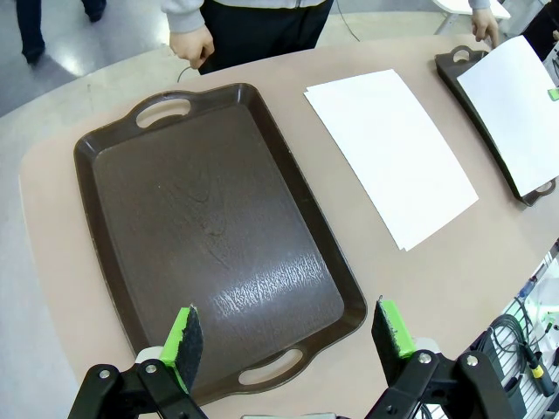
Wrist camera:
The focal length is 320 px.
Which one is closer up, the spot at (463,138) or the spot at (438,235)? Answer: the spot at (438,235)
Find the difference in distance from the camera, the spot at (26,257) versus the spot at (141,170). Answer: 27.0 inches
Quick check: how far is the spot at (280,238) from the spot at (26,257)? Answer: 52.7 inches
How far does the spot at (255,235) lie from the point of view of this shot? Answer: 16.1 inches
Is the gap between the camera and the spot at (280,238) smaller than 30 inches? Answer: yes
Distance between the spot at (141,170) and the spot at (463,138) please Answer: 23.1 inches
